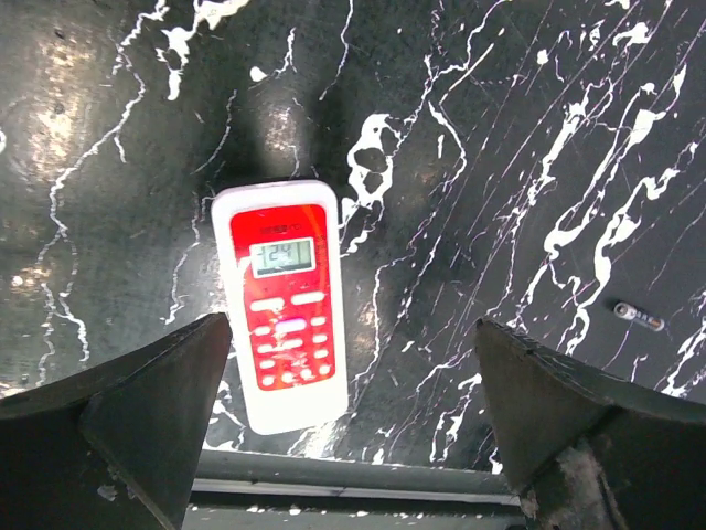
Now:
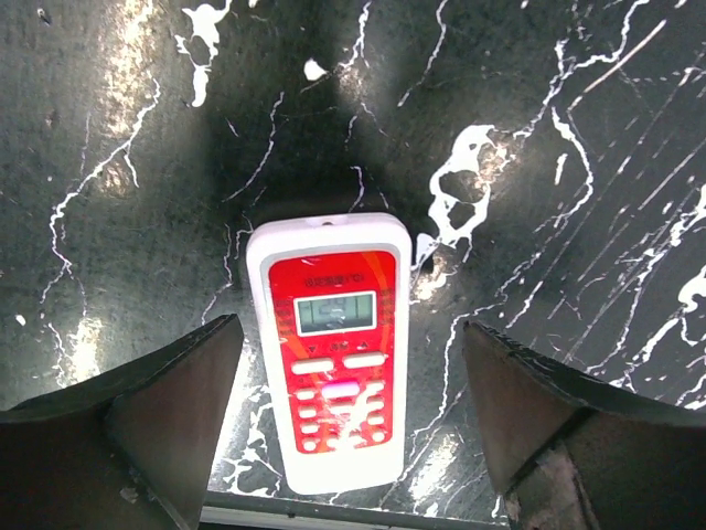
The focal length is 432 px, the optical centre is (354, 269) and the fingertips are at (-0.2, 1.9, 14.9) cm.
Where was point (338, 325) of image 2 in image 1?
[285, 267]
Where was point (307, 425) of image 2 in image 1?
[265, 361]
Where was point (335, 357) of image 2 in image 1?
[285, 295]
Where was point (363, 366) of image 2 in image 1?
[307, 302]
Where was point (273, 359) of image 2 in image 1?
[235, 300]
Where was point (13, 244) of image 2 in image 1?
[18, 212]
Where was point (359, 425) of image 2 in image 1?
[307, 360]
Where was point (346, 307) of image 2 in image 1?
[290, 252]
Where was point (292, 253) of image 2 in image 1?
[248, 207]
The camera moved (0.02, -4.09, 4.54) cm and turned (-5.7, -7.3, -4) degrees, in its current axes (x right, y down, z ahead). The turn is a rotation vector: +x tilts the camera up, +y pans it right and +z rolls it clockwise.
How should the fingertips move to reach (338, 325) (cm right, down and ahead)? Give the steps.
Same point in image 1: (285, 267)
Lens distortion: small
With the camera's turn undone = (285, 267) rotated by (5.7, 7.3, 4) degrees = (342, 221)
Parallax in y = 221 − 325 = -104 px
Pixels from centre = 221 − 269 = -48 px
Depth = (focal length × move down − pixels from centre × move ahead) / parallax = (432 × (-4.09) − (-48) × 4.54) / (-104) = (-1766.88 − (-217.92)) / (-104) = -1548.96 / (-104) = 14.9 cm
Right of the camera = (x − centre x) × depth / focal length = (338 − 354) × 14.9 / 432 = -0.6 cm
Down from the camera = (y − centre y) × depth / focal length = (325 − 269) × 14.9 / 432 = 1.9 cm
From the fingertips = (right, down, depth) − fingertips = (-0.6, 1.9, 14.9) − (-0.2, 1.9, 14.9) = (-0.4, 0.0, 0.0) cm
Would closing now pinch that exact spot? yes
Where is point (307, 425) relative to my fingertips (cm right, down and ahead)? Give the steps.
Same point in image 1: (265, 361)
Lens distortion: small
With the camera's turn undone = (265, 361) rotated by (5.7, 7.3, 4) degrees = (318, 311)
Parallax in y = 311 − 425 = -114 px
Pixels from centre = 311 − 269 = 42 px
Depth = (focal length × move down − pixels from centre × move ahead) / parallax = (432 × (-4.09) − 42 × 4.54) / (-114) = (-1766.88 − 190.68) / (-114) = -1957.56 / (-114) = 17.2 cm
Right of the camera = (x − centre x) × depth / focal length = (307 − 354) × 17.2 / 432 = -1.9 cm
Down from the camera = (y − centre y) × depth / focal length = (425 − 269) × 17.2 / 432 = 6.2 cm
From the fingertips = (right, down, depth) − fingertips = (-1.9, 6.2, 17.2) − (-0.2, 1.9, 14.9) = (-1.7, 4.3, 2.3) cm
Would closing now pinch that exact spot? no
